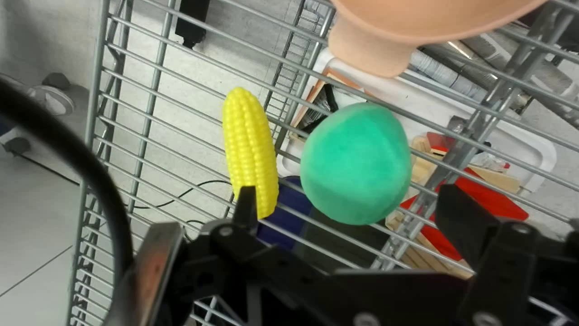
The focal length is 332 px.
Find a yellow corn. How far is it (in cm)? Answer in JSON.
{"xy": [250, 149], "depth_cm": 21.0}
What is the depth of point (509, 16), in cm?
14.2
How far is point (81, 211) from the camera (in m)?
0.302
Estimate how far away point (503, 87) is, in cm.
21.2
